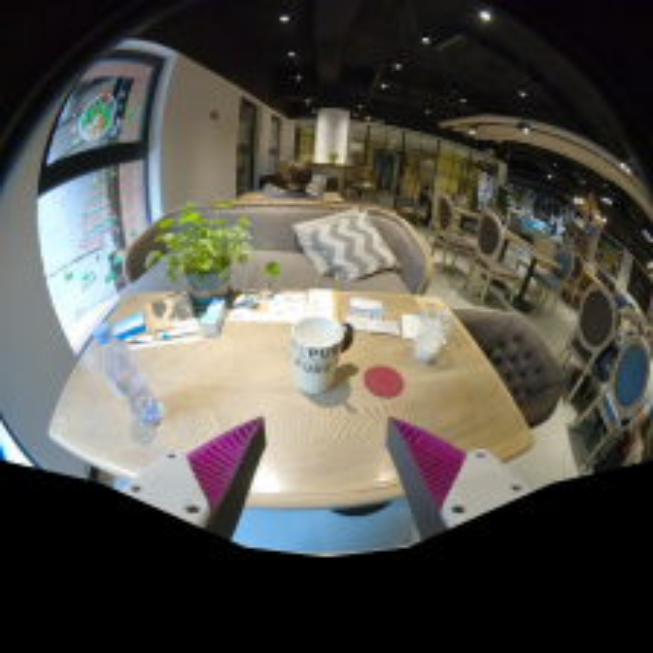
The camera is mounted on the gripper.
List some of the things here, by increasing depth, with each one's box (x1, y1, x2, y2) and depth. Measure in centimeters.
1. clear plastic bottle: [93, 321, 163, 426]; 29.2 cm
2. white mug: [292, 315, 353, 394]; 49.3 cm
3. red round coaster: [364, 367, 405, 399]; 52.4 cm
4. green potted plant: [146, 201, 280, 309]; 57.4 cm
5. gray tufted armchair: [455, 309, 563, 429]; 86.7 cm
6. gray zigzag pillow: [312, 213, 399, 283]; 137.2 cm
7. gray sofa: [122, 201, 434, 294]; 156.3 cm
8. gray round-back chair: [464, 210, 519, 303]; 215.9 cm
9. gray round-back chair: [431, 189, 475, 268]; 276.7 cm
10. white cylindrical lamp: [315, 108, 350, 163]; 390.1 cm
11. green potted plant: [496, 187, 510, 216]; 449.9 cm

